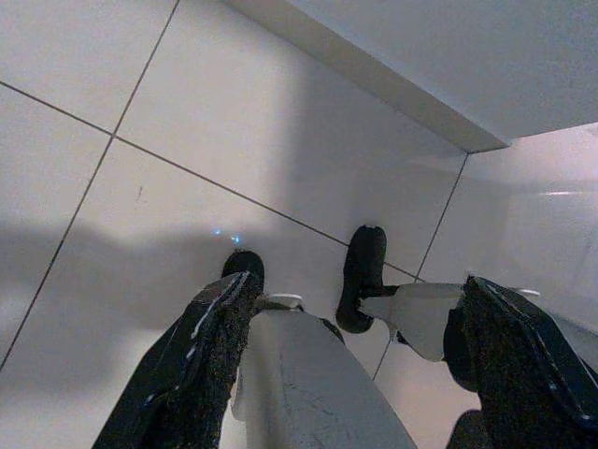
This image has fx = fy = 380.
Identify whichever of the spot at pixel [489, 316] and the spot at pixel [153, 238] lies farther from the camera. Use a full sentence.
Answer: Of the spot at pixel [489, 316] and the spot at pixel [153, 238], the more remote from the camera is the spot at pixel [153, 238].
From where this photo was taken, how far away is the tiled floor at [112, 139], in cm? Roughly is fine. Use a full sentence.
Answer: The distance from the camera to the tiled floor at [112, 139] comes out to 58 cm.
Find the distance between the spot at pixel [82, 268] and the camera. Answer in cm. Roughly is fine. Use a full sentence.
Answer: Seen from the camera, the spot at pixel [82, 268] lies at a depth of 57 cm.
i need the depth for the spot at pixel [491, 370]
Answer in cm. Roughly is fine. Use a full sentence.
Answer: The spot at pixel [491, 370] appears at a camera distance of 9 cm.
Range to the spot at pixel [78, 286], in cm? Roughly is fine. Use a full sentence.
Answer: The z-distance from the camera to the spot at pixel [78, 286] is 57 cm.
Less than 100 cm from the camera: is that where the spot at pixel [268, 134] is?
Answer: Yep
How far is the tiled floor at [112, 139] away from the spot at pixel [491, 370], in cm? Roughly is fine. Use a full sentence.
Answer: The straight-line distance between the tiled floor at [112, 139] and the spot at pixel [491, 370] is 61 cm.
What's the depth of the spot at pixel [295, 24] in this frame, in cm? Roughly is fine. Use a full sentence.
Answer: The estimated depth of the spot at pixel [295, 24] from the camera is 60 cm.
